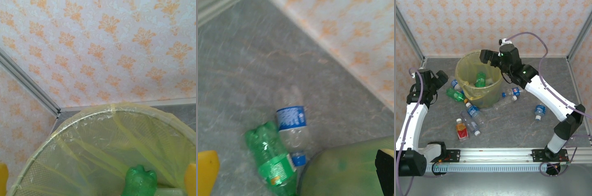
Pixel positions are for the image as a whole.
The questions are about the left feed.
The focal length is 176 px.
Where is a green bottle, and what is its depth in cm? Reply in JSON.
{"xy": [137, 193], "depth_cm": 31.6}
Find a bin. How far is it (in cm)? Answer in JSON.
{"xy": [85, 117], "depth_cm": 26.4}
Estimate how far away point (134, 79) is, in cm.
55.9
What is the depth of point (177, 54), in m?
0.446
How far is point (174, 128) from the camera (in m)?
0.185
